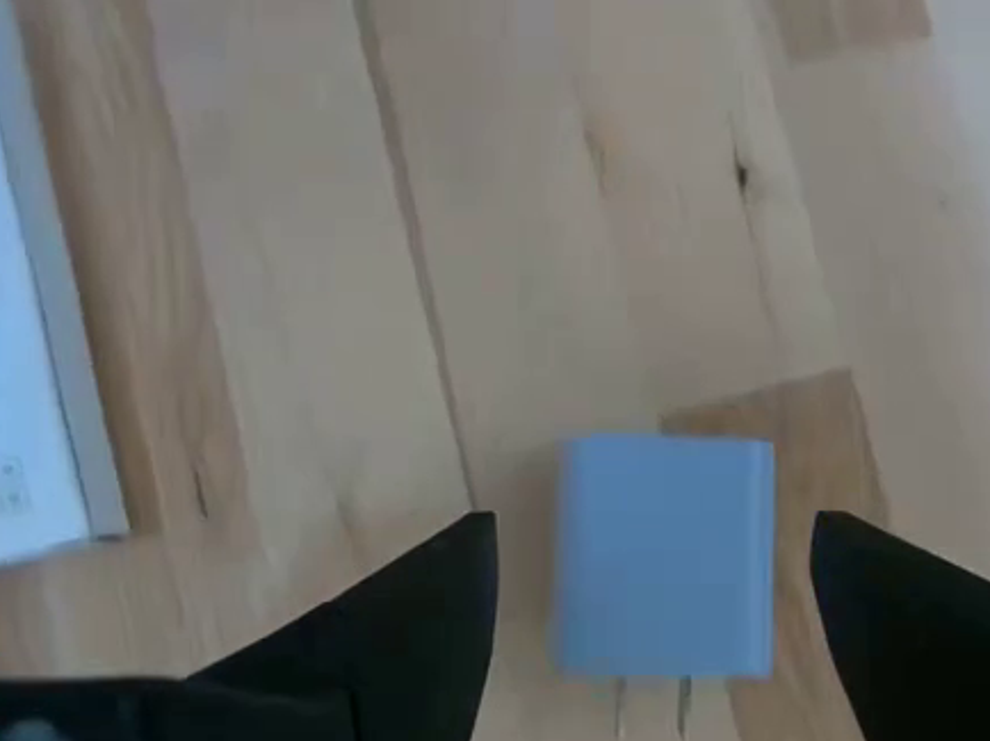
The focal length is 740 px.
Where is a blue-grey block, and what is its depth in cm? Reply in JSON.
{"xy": [664, 559], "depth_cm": 13.9}
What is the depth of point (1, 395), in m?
0.137
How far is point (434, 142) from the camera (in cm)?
16.8
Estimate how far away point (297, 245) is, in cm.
16.2
